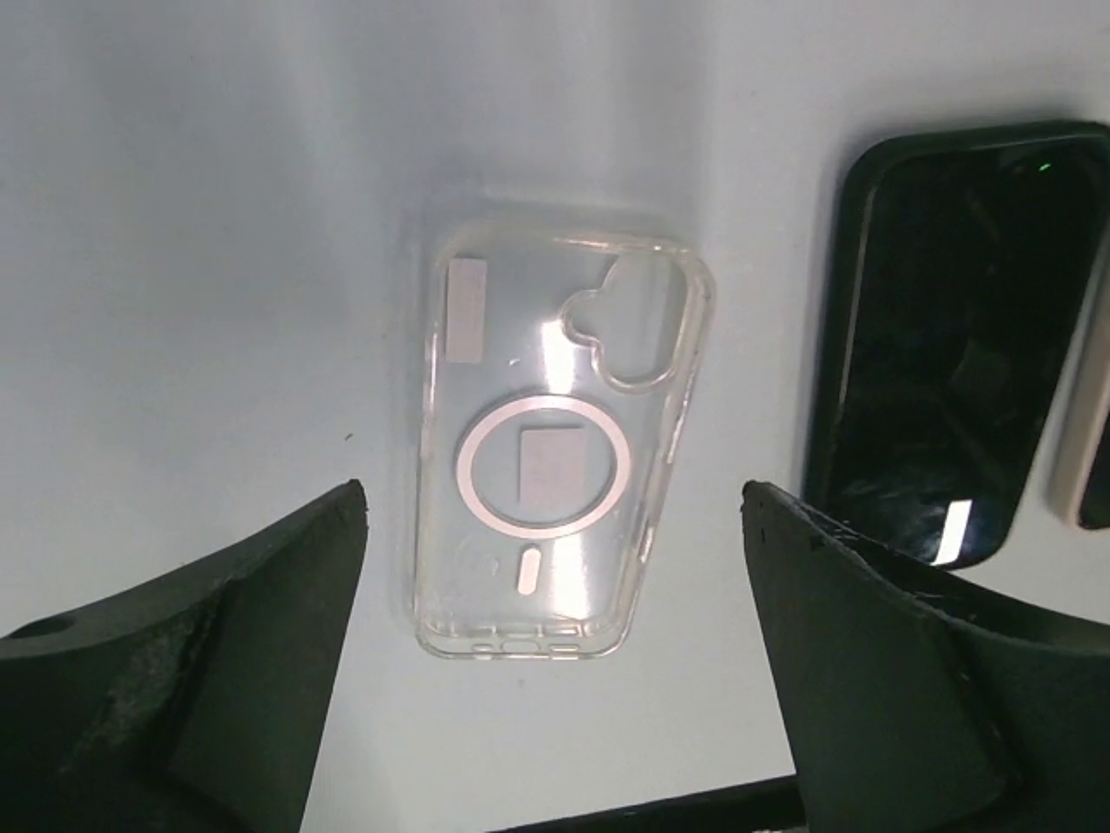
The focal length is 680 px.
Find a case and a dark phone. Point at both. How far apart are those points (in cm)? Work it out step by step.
Case: pixel (564, 342), depth: about 19.4 cm
Dark phone: pixel (968, 233), depth: about 18.4 cm
Offset across the image: about 11.4 cm
Depth offset = 19.4 - 18.4 = 1.0 cm
Straight-line distance = sqrt(offset across the image^2 + depth offset^2) = sqrt(11.4^2 + 1.0^2) = 11.4 cm
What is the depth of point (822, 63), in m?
0.17
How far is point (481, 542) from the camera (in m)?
0.23
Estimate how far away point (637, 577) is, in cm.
24.1
